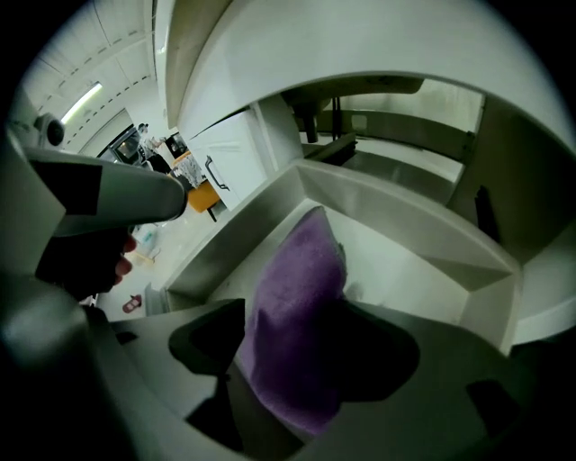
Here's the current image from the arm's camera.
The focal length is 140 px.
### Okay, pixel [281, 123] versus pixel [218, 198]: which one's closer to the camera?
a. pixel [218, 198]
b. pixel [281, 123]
b. pixel [281, 123]

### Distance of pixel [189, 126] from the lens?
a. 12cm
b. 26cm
b. 26cm

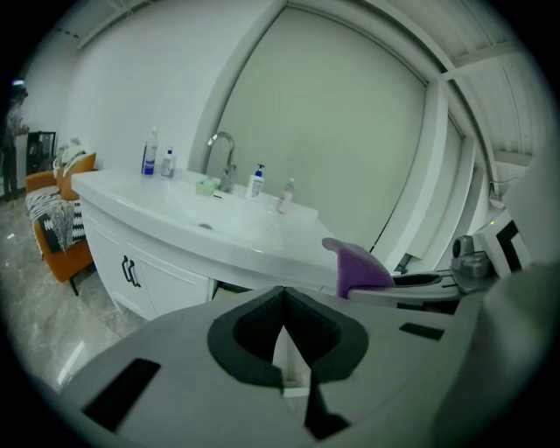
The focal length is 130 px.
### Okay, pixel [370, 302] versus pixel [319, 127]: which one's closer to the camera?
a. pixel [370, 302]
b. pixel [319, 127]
a. pixel [370, 302]

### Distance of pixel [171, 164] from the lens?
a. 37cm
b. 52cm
b. 52cm

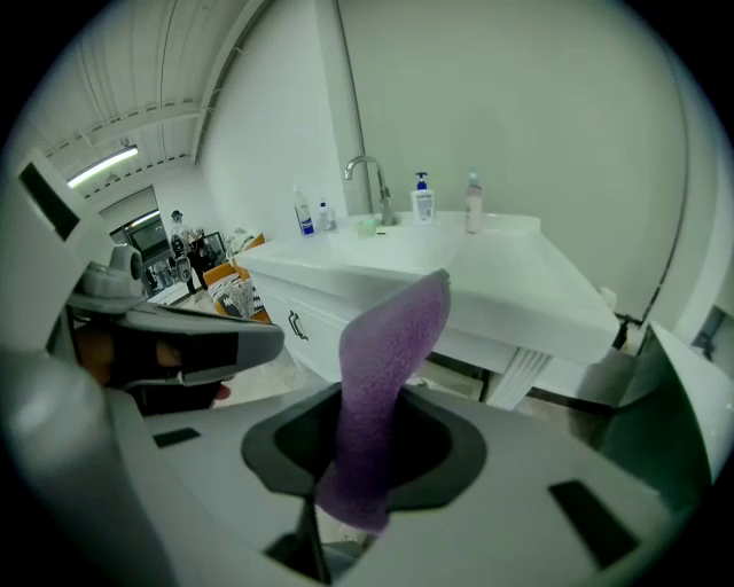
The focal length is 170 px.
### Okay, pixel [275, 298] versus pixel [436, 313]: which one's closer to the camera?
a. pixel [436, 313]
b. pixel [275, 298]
a. pixel [436, 313]

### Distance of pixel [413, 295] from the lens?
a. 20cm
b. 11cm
b. 11cm

